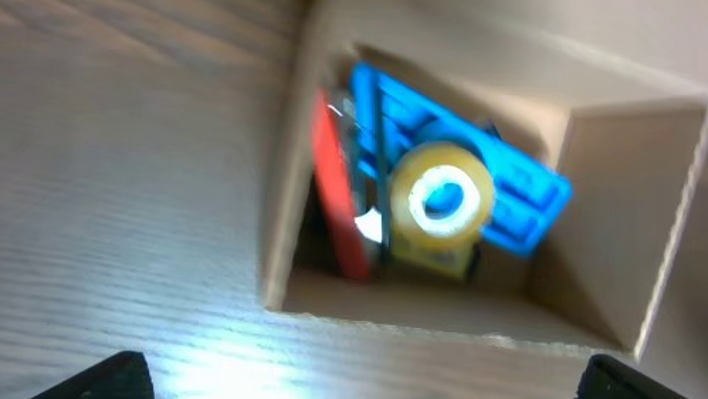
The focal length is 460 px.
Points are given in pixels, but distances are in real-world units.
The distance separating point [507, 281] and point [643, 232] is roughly 9.9 cm.
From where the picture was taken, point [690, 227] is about 34.6 cm away.
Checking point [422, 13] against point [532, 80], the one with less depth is point [422, 13].
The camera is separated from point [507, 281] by 31.6 cm.
